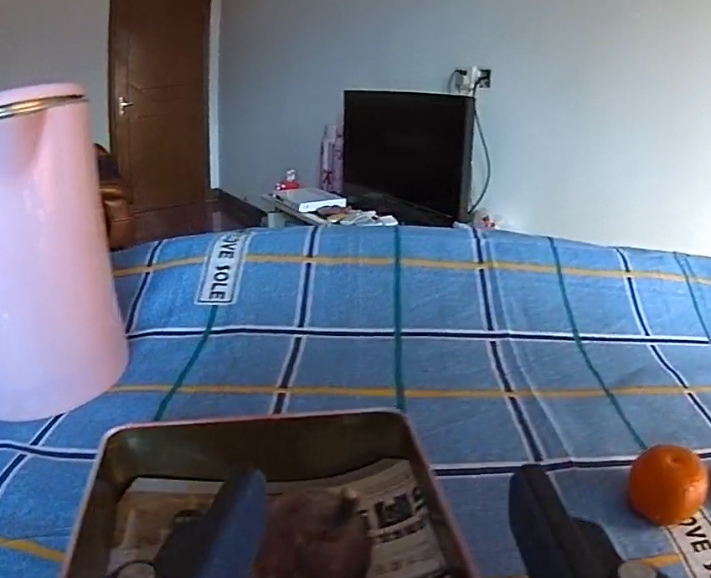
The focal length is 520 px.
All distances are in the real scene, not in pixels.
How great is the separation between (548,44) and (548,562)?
1.696m

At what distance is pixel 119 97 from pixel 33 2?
1176 millimetres

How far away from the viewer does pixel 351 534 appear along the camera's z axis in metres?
0.175

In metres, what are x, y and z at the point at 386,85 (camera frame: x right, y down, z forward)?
(0.129, -0.921, 2.187)

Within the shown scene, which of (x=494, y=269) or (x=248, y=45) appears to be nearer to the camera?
(x=494, y=269)

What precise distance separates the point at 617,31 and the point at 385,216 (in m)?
1.137

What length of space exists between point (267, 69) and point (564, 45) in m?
2.327

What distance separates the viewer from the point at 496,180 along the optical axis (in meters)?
1.755

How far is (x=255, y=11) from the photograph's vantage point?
325.8cm

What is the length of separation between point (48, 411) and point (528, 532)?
322 mm

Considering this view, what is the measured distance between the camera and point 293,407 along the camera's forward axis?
12.46 inches

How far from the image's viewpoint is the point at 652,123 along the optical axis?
3.952ft

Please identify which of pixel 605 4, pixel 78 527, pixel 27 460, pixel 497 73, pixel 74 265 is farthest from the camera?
pixel 497 73

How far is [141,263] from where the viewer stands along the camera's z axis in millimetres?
461

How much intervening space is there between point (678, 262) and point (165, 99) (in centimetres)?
428.4

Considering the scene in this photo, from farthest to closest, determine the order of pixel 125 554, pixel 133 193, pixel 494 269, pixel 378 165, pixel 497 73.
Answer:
pixel 133 193
pixel 378 165
pixel 497 73
pixel 494 269
pixel 125 554

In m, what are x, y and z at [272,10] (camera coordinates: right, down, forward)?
(-0.568, -1.867, 3.032)

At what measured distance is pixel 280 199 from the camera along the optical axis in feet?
7.663

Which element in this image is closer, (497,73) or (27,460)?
(27,460)

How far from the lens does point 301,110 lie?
115.01 inches

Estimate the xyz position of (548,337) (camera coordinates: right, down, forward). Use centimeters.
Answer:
(16.2, 3.9, 40.9)

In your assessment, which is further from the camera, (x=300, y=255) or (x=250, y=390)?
(x=300, y=255)

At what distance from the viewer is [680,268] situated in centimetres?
47.0
